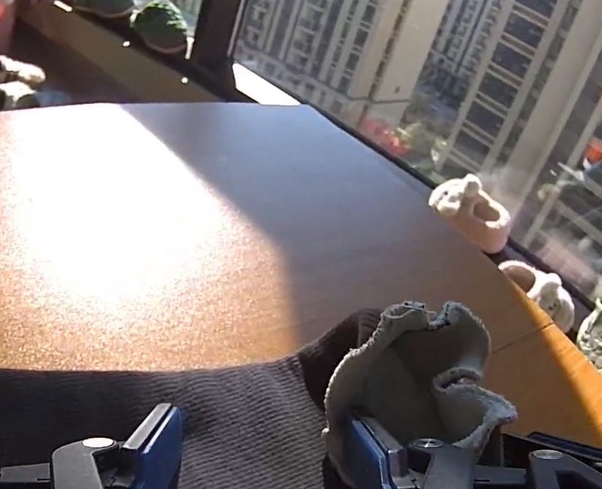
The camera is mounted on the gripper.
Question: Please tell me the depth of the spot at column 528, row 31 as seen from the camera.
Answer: Approximately 94 cm.

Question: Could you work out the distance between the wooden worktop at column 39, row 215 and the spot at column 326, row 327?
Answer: Approximately 14 cm.

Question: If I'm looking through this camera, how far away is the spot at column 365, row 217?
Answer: Approximately 33 cm.

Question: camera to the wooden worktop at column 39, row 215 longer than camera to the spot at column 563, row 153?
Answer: No.

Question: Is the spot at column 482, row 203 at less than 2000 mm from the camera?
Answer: Yes.

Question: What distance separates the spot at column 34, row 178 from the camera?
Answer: Approximately 25 cm.

